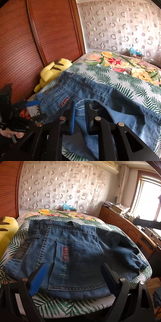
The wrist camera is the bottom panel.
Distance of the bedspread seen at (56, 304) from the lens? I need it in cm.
It's 10.4 centimeters away.

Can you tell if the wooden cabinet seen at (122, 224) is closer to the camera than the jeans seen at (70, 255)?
no

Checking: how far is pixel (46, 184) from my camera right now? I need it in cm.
Depth: 130.0 centimeters.

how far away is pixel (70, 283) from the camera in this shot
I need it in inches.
Around 5.4 inches.

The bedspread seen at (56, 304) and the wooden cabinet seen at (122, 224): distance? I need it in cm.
Around 173.2 centimeters, point to point.

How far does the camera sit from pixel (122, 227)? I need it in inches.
57.2 inches.

